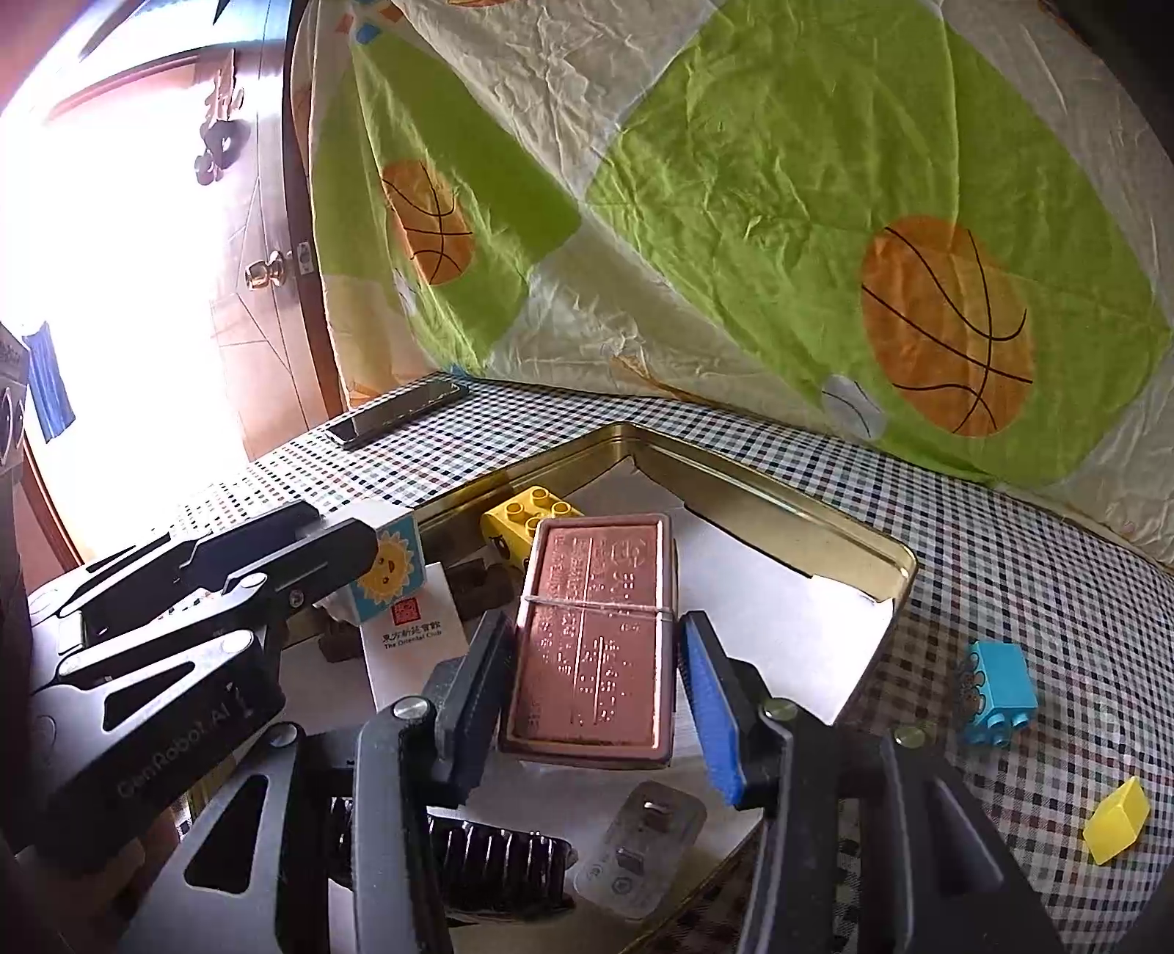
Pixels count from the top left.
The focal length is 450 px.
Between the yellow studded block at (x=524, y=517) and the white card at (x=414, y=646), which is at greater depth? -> Looks like the yellow studded block.
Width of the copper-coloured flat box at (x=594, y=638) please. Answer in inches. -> My estimate is 1.6in.
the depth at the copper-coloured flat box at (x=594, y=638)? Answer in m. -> Estimated at 0.112m.
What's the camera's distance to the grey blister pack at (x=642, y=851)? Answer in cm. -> Around 8.6cm.
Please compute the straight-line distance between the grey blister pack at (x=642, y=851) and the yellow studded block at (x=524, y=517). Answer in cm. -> Roughly 15.7cm in a straight line.
